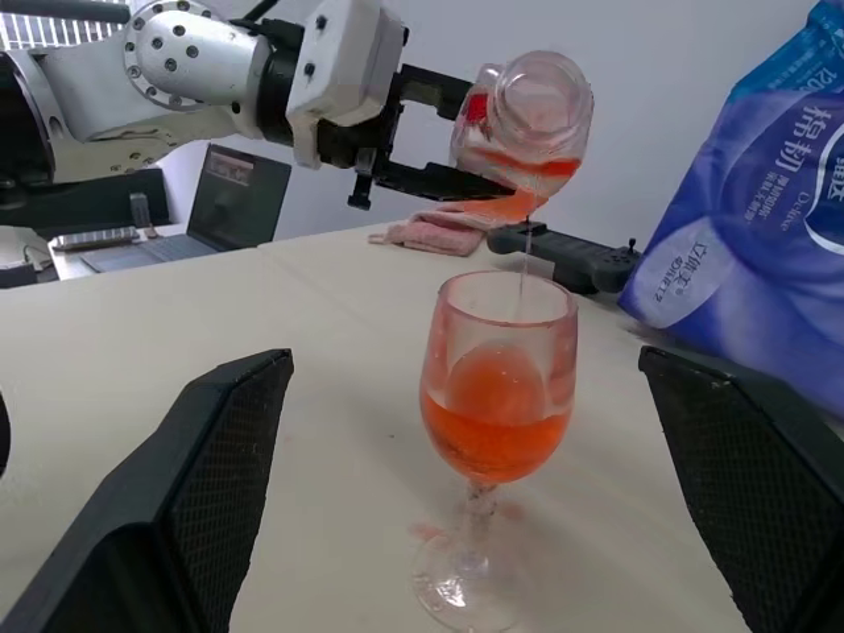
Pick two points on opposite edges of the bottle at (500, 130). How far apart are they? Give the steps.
Physical span ≈ 6.3 cm
Opposite edges: (456, 121), (584, 148)
Span in pixels = √((584 − 456)² + (148 − 121)²) = 131 px
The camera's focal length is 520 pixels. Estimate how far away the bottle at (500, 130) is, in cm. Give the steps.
Distance from the camera = focal length × physical span / span in pixels = 520 × 6.3 / 131 = 25.0 cm
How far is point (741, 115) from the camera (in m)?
0.54
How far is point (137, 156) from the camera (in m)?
0.29
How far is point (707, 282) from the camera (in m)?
0.52
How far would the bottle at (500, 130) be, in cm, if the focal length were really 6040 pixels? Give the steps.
Distance from the camera = focal length × physical span / span in pixels = 6040 × 6.3 / 131 = 290.5 cm
